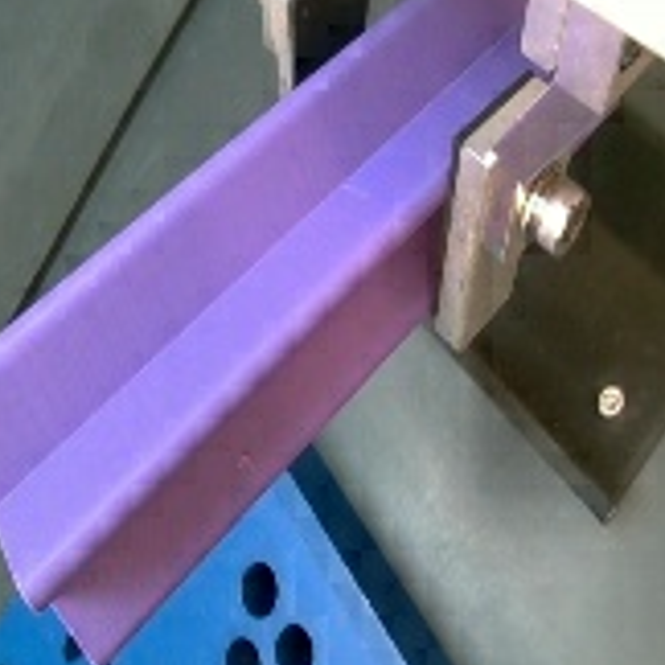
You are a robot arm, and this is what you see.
Give the depth of the spot at column 515, row 231 relative to the camera. Use centimetres. Digits only. 11.7
Which of the spot at column 71, row 301 and the spot at column 474, row 654 is at the front, depth-wise? spot at column 71, row 301
How much farther into the scene does the spot at column 51, row 634 lie than the spot at column 502, row 207? Use centimetres. Digits only. 21.5
Checking: how far is the spot at column 174, row 244 from my camera right now? Use centimetres. Digits only. 11.1
What's the depth of the spot at column 51, row 346 in this frame? Use centimetres. Digits only. 10.2
Give the 3D distance separating the spot at column 515, row 231 and the spot at column 51, row 346. Use centimetres. Digits only. 8.0
